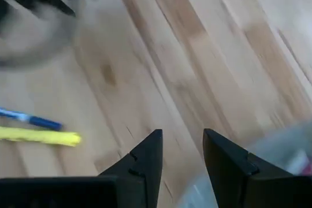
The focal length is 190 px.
[request] Figure out the distance from the fingertips to the yellow marker at [33, 136].
[reply] My estimate: 9.4 inches.
[request] Figure out the distance from the fingertips to the pale tray at [302, 156].
[reply] My estimate: 8.0 inches.
